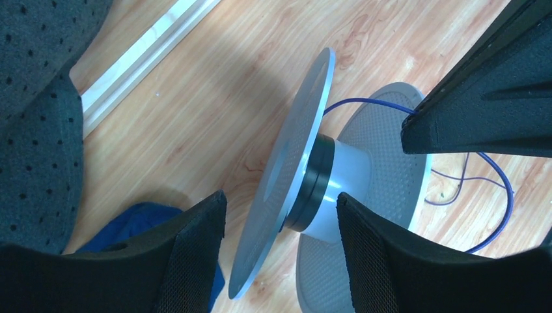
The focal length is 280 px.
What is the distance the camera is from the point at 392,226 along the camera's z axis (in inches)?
3.75

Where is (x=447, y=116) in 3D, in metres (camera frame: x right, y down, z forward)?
(0.064, -0.016, 0.107)

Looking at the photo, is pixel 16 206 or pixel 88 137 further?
pixel 88 137

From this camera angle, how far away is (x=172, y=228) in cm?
9.2

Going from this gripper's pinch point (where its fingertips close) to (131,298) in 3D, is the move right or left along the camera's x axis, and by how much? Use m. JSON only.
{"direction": "left", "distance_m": 0.031}

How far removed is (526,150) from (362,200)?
107 millimetres

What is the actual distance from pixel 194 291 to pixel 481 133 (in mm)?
121

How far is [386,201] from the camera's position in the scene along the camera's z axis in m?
0.171

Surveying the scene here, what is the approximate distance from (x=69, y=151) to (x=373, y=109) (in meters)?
0.272

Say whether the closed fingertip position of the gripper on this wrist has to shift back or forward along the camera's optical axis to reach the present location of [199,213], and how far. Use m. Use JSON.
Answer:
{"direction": "back", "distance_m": 0.043}

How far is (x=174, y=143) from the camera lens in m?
0.315

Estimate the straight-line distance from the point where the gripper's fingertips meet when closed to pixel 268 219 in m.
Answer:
0.017

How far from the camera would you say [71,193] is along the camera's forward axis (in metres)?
0.247

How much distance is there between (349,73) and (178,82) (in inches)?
8.09

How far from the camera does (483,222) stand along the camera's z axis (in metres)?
0.366

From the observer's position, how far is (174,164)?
31.4 cm

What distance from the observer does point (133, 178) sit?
306 millimetres

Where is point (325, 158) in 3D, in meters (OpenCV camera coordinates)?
(0.032, -0.001, 0.201)

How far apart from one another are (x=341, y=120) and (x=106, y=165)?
27.3 cm

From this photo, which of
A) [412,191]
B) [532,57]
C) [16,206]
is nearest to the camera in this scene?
[532,57]

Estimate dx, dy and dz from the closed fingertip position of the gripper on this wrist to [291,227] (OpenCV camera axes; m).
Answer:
(0.009, 0.033, 0.062)

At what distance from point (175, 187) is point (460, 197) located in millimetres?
356

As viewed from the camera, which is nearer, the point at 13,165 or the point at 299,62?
the point at 13,165

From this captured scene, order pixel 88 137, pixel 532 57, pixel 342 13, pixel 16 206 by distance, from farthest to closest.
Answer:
pixel 342 13
pixel 88 137
pixel 16 206
pixel 532 57

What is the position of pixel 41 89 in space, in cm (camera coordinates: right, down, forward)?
(-17.2, -5.0, 19.9)

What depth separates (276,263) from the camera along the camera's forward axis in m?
0.324

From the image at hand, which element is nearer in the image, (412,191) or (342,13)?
(412,191)
